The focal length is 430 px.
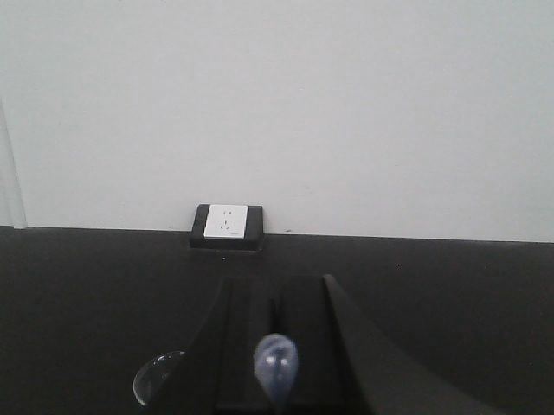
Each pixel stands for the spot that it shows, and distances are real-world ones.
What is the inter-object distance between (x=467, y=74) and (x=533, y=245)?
381 mm

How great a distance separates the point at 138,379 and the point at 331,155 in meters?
0.586

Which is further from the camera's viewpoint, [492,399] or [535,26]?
[535,26]

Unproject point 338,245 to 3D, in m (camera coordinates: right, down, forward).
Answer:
(0.126, 0.105, 0.889)

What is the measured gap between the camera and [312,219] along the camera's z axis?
0.927 meters

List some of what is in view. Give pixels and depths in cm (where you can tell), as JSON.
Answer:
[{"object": "transparent chemical", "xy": [275, 365]}, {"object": "black worktop", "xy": [451, 293], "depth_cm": 71.3}]

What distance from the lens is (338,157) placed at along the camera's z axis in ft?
2.879

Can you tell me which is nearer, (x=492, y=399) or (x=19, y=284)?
(x=492, y=399)

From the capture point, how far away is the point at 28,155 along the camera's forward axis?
0.935 m

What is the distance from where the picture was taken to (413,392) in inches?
2.66

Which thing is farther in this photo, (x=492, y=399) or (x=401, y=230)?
(x=401, y=230)

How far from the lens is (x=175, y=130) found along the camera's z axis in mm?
888

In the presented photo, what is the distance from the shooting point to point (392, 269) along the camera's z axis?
31.08 inches

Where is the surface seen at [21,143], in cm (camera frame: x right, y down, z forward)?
(-55.6, -11.2, 92.8)

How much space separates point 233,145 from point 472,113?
475 mm

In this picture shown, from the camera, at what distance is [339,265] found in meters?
0.805

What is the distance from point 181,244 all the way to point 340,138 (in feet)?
1.306

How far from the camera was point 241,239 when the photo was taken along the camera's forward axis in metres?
0.865
